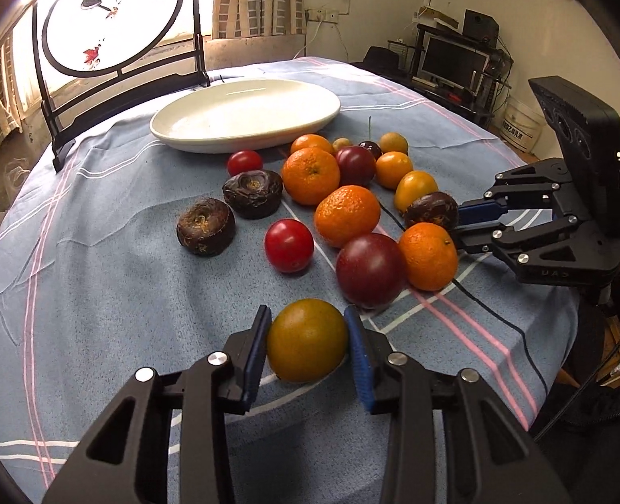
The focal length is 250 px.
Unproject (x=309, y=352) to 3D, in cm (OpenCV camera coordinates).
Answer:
(0.0, 4.0, 9.3)

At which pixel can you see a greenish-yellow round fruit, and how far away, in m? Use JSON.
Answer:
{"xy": [307, 340], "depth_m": 0.094}

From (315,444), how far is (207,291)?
104 millimetres

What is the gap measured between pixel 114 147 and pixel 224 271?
33.2 centimetres

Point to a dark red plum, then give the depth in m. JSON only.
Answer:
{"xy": [369, 269], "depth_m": 0.120}

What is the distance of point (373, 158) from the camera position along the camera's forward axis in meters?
0.20

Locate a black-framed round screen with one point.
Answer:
[110,28]

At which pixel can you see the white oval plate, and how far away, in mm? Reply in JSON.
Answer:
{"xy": [190, 124], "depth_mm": 281}

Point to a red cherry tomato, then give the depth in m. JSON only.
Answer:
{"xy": [289, 246], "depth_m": 0.138}

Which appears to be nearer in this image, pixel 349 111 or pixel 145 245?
pixel 145 245

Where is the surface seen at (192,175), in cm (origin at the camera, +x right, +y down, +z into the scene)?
(-11.4, -7.5, 21.4)

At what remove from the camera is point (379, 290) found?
0.393 ft

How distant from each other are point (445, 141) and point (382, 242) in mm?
299

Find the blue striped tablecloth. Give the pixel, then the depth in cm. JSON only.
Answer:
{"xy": [110, 301], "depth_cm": 12.4}

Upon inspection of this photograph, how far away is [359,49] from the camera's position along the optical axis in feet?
3.57

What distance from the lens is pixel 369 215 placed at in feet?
0.48

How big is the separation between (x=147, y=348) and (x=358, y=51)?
164.7 cm

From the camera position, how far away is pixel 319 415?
97 mm

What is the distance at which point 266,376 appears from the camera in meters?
0.11

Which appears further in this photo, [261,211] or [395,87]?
[395,87]

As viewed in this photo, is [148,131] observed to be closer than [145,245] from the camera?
No

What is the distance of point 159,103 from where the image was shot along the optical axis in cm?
39.5

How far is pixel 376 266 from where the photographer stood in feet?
0.39
